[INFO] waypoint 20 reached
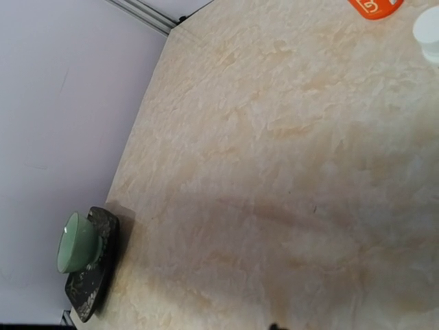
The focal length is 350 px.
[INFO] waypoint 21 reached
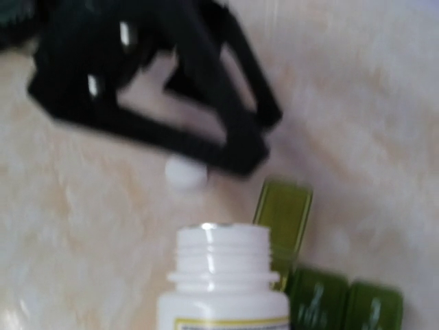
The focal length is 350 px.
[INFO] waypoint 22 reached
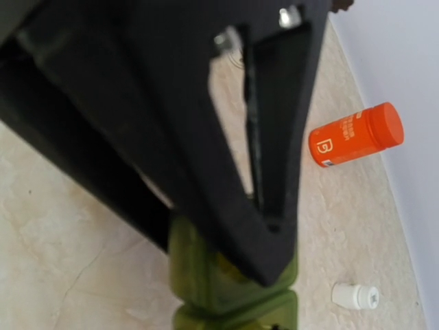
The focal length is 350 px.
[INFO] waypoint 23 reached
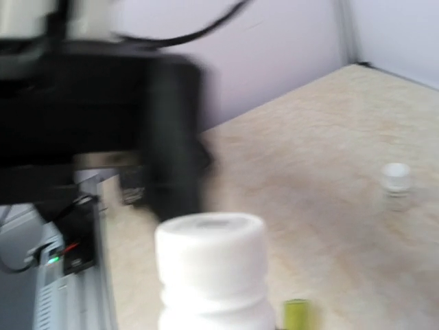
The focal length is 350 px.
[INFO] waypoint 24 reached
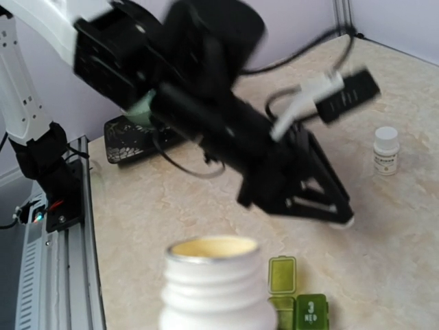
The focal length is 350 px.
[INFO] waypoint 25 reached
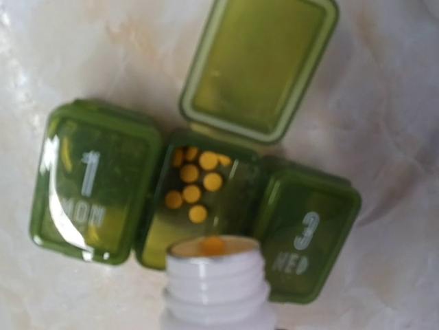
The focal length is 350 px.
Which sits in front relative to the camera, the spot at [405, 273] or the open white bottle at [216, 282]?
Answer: It's the open white bottle at [216, 282].
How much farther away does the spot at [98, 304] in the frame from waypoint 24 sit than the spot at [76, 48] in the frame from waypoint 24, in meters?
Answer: About 0.120m further away.
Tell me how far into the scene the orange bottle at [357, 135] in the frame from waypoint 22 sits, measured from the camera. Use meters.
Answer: Estimated at 0.381m.
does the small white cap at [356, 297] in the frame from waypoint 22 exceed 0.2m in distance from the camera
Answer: Yes
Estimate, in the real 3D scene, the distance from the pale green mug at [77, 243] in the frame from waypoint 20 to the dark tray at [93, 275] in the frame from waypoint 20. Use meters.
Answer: Best guess: 0.078m.
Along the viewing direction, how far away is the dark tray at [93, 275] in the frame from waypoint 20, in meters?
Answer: Depth: 0.610m.
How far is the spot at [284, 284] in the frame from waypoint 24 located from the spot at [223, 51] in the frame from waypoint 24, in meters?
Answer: Roughly 0.234m.
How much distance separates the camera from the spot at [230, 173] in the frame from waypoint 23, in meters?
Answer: About 0.641m from the camera.
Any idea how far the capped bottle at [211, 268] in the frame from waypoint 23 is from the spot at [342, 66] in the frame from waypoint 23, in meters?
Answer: 0.978m
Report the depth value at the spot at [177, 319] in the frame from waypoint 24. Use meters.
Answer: It's about 0.069m away.
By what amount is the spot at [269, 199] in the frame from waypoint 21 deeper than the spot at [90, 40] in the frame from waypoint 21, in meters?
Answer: About 0.088m.
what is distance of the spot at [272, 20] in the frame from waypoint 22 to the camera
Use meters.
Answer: It's 0.059m away.
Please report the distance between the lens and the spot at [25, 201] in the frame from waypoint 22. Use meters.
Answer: It's about 0.214m away.
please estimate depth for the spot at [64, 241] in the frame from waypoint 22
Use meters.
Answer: 0.224m or so.
